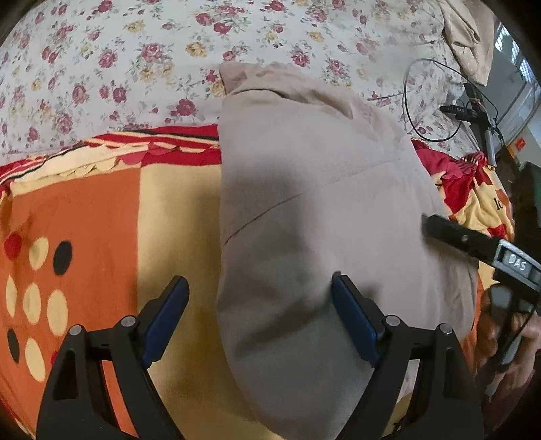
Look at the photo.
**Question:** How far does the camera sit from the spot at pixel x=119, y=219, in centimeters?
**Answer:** 15.2 centimeters.

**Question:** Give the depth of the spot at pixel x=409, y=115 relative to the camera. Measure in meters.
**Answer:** 0.326 meters.

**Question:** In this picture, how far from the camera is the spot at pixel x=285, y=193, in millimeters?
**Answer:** 125 millimeters.

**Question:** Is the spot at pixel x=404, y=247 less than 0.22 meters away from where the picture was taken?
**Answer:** Yes.

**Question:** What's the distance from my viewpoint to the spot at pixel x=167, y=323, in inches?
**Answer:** 3.0 inches.

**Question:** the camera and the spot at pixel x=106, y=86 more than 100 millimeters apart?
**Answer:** Yes.

